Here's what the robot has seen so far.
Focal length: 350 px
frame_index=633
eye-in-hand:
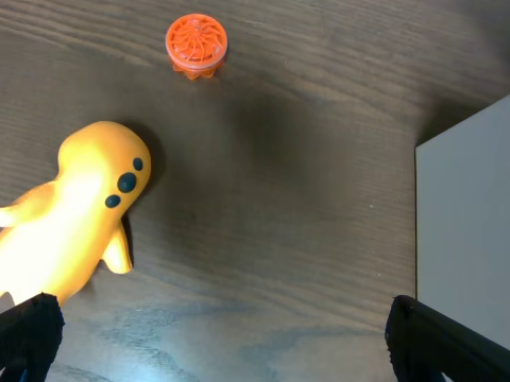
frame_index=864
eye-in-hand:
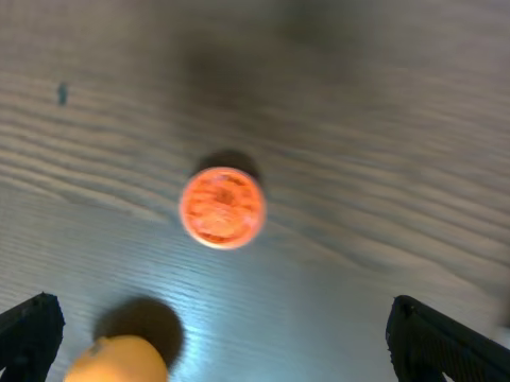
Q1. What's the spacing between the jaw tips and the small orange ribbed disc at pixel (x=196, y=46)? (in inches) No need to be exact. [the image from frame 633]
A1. 10

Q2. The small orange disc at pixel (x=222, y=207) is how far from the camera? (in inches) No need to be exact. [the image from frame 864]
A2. 9

